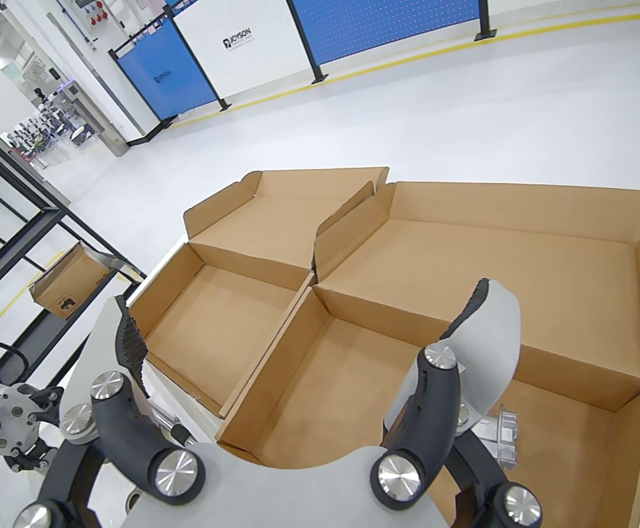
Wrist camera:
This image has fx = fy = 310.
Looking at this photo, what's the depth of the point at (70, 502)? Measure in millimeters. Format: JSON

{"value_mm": 59}

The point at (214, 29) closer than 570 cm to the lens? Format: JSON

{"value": true}

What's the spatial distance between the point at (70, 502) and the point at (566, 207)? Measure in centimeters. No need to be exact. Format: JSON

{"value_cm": 51}

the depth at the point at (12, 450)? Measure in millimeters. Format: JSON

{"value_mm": 292}

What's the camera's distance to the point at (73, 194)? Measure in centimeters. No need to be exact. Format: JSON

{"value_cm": 359}

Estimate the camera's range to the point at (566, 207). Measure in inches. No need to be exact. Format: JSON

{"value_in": 15}

